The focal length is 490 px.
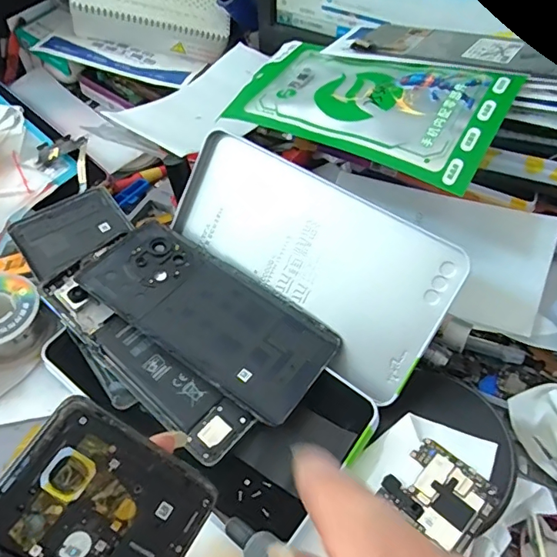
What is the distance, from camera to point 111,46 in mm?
458

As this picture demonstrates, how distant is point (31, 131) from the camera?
1.428ft

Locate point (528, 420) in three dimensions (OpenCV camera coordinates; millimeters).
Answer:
(151, 85, 295)

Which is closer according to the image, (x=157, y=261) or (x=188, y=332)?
(x=188, y=332)

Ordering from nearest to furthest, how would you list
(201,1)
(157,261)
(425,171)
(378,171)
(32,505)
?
(32,505)
(425,171)
(157,261)
(378,171)
(201,1)

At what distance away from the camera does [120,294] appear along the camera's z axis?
0.308m

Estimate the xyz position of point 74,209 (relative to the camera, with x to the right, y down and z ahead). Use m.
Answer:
(-0.148, -0.050, 0.355)

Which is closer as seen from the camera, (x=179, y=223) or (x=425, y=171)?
(x=425, y=171)

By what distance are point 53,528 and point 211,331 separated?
139mm

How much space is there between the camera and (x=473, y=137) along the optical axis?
28.3 centimetres

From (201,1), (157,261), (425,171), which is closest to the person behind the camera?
(425,171)

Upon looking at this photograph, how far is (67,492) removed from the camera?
17.3cm

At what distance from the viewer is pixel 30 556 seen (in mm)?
166

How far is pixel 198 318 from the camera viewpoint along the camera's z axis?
29.5 centimetres

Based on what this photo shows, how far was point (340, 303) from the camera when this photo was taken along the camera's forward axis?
1.009 ft

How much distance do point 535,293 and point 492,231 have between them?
4.9 cm

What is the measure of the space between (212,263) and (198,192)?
5.4cm

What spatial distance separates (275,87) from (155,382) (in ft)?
0.698

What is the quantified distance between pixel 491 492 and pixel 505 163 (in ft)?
0.659

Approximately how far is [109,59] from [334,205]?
276 millimetres

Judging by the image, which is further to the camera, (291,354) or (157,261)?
(157,261)

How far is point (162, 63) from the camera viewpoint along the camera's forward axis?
463 mm

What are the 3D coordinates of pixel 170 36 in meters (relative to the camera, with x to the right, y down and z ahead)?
(-0.102, -0.228, 0.463)
